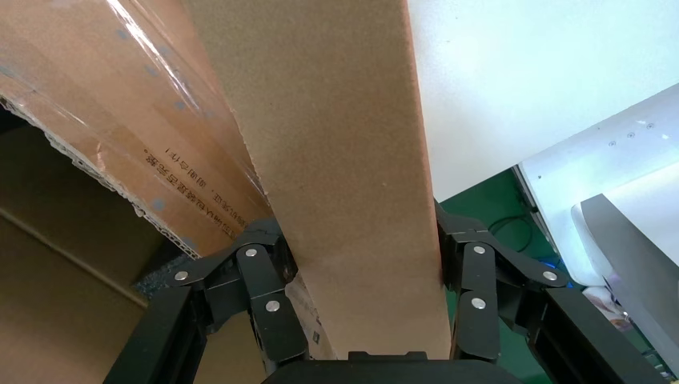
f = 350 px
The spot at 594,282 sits 901 mm from the camera.
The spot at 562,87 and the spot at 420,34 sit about 162 mm from each other.
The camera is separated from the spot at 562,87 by 358 mm.
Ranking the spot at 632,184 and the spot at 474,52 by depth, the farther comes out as the spot at 632,184.
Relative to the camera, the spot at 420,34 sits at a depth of 327 mm.
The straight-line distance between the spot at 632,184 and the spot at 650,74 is 565 mm.
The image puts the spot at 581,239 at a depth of 814 mm.
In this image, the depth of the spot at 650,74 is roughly 349 mm.
